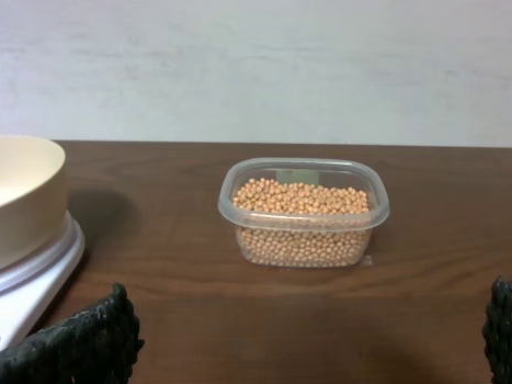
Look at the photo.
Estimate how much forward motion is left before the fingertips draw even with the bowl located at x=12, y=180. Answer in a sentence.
The approach depth from the fingertips to the bowl located at x=12, y=180 is about 24.8 cm.
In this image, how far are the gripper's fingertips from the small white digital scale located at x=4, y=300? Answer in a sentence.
The Euclidean distance from the gripper fingertips to the small white digital scale is 29.9 cm.
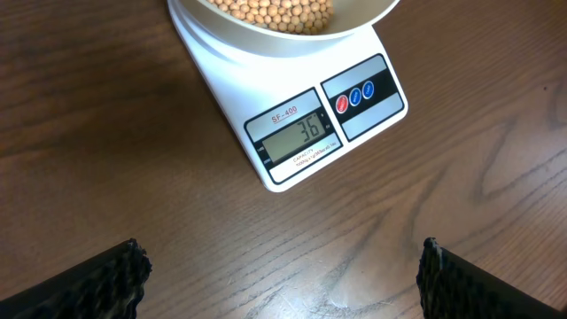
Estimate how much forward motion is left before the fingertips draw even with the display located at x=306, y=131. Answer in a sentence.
The approach depth from the fingertips to the display located at x=306, y=131 is about 14.7 cm.
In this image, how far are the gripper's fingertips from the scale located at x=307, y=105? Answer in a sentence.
The Euclidean distance from the gripper fingertips to the scale is 15.8 cm.
